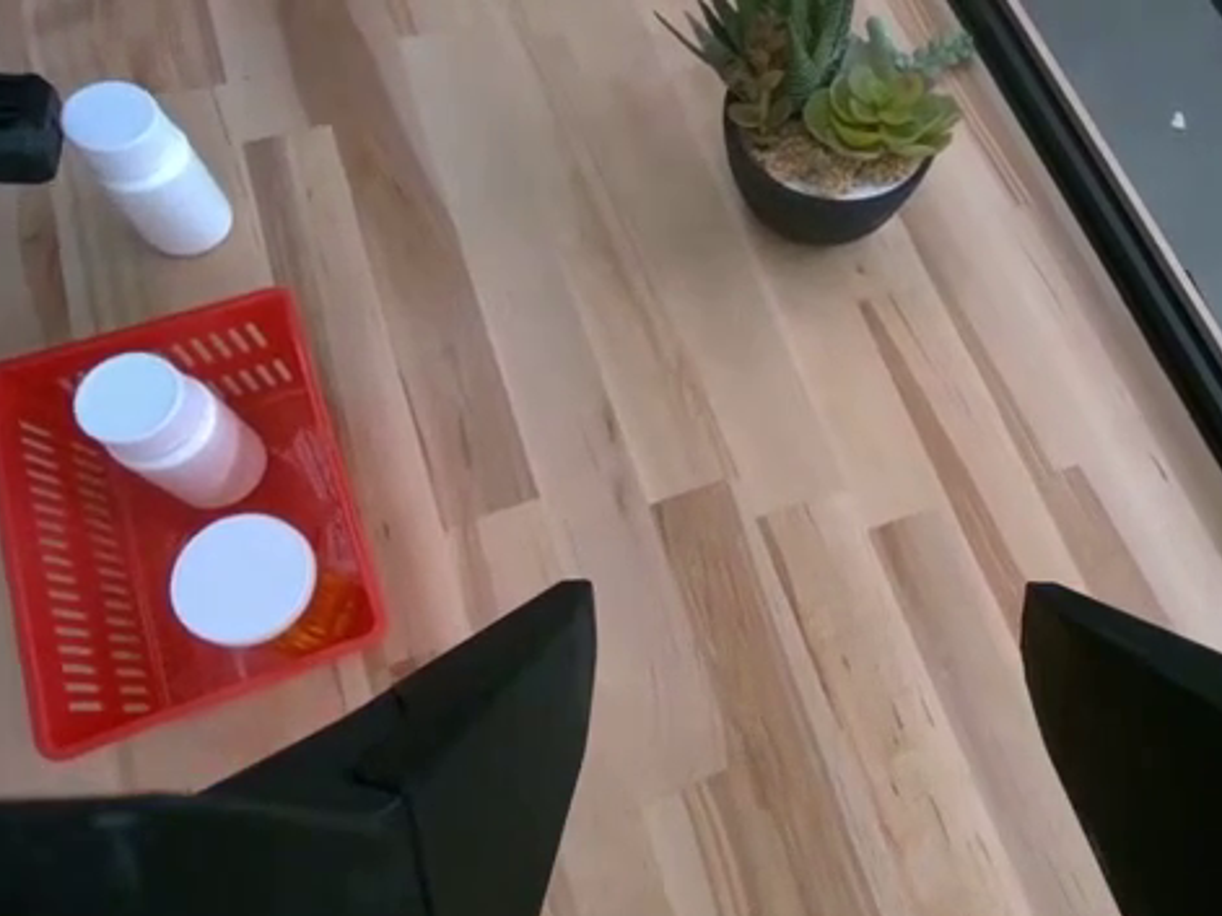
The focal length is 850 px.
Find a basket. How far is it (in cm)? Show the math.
Pixel: (123, 673)
Opposite edges: (116, 330), (217, 701)
Apparent size = √((217 − 116)² + (701 − 330)²) = 385 px
Physical size ≈ 15.0 cm
Depth = focal length × physical size ÷ apparent size = 850 × 15.0 ÷ 385 = 33.1 cm
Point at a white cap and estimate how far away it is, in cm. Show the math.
Pixel: (245, 569)
Opposite edges: (172, 581), (315, 581)
Apparent size = 315 − 172 = 143 px
Physical size ≈ 4.7 cm
Depth = focal length × physical size ÷ apparent size = 850 × 4.7 ÷ 143 = 27.9 cm
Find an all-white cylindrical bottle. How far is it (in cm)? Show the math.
Pixel: (159, 182)
Opposite edges: (109, 196), (186, 139)
Apparent size = √((186 − 109)² + (196 − 139)²) = 96 px
Physical size ≈ 4.0 cm
Depth = focal length × physical size ÷ apparent size = 850 × 4.0 ÷ 96 = 35.4 cm
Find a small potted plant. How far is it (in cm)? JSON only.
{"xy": [839, 118], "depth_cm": 37.3}
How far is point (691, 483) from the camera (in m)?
0.386
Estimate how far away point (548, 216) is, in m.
0.427
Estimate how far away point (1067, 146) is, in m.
0.462
